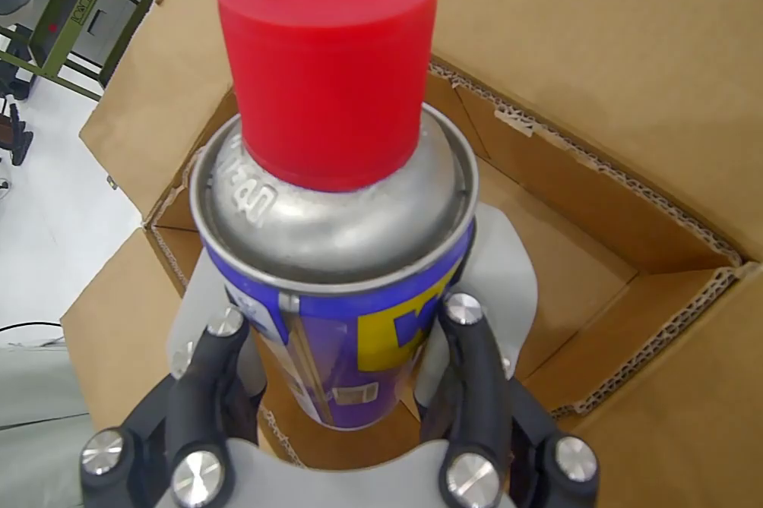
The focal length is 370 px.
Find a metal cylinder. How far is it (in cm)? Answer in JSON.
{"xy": [338, 279], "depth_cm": 7.1}
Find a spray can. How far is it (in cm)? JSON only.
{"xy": [335, 199], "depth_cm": 6.9}
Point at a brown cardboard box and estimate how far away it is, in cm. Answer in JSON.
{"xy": [642, 65], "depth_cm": 12.8}
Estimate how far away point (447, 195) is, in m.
0.08
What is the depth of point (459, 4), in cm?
17.2
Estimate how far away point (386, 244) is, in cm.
7.0
